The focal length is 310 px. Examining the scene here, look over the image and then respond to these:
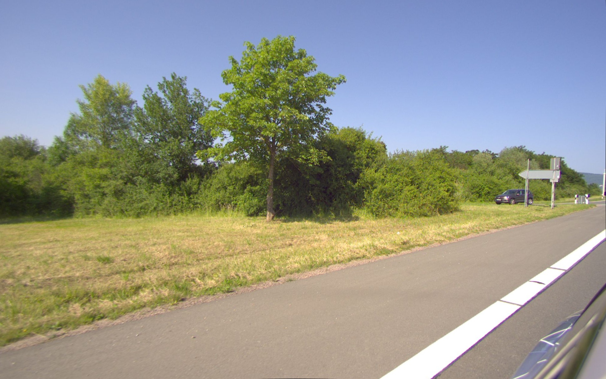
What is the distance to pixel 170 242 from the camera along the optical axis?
9.92 m

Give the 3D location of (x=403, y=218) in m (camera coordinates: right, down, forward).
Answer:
(5.26, 1.58, 15.78)

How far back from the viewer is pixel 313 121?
15.0 m

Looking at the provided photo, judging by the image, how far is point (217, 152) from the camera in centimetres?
1505

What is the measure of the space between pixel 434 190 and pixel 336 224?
6.91 m

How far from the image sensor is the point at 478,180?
43512 millimetres

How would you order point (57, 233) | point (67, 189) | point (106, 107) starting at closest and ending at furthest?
point (57, 233)
point (67, 189)
point (106, 107)

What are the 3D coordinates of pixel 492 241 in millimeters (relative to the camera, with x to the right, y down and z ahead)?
(5448, 1506, 8817)

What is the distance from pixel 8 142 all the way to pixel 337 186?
4004 cm

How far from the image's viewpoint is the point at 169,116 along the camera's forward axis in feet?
74.6

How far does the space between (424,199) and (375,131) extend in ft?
18.7

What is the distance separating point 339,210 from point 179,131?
14.2 m

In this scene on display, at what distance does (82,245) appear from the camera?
9.68 meters

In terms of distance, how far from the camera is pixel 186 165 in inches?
897

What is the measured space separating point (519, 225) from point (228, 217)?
15211 mm

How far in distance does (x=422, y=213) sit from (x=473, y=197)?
95.2 ft

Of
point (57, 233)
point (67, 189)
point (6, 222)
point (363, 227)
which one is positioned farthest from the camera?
point (67, 189)

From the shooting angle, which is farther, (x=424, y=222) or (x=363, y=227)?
(x=424, y=222)

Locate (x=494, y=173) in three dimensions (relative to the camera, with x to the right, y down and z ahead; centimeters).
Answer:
(3064, -192, 4914)

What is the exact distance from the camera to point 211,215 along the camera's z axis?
20.5m

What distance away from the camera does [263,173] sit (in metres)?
18.5

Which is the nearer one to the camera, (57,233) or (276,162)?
(57,233)
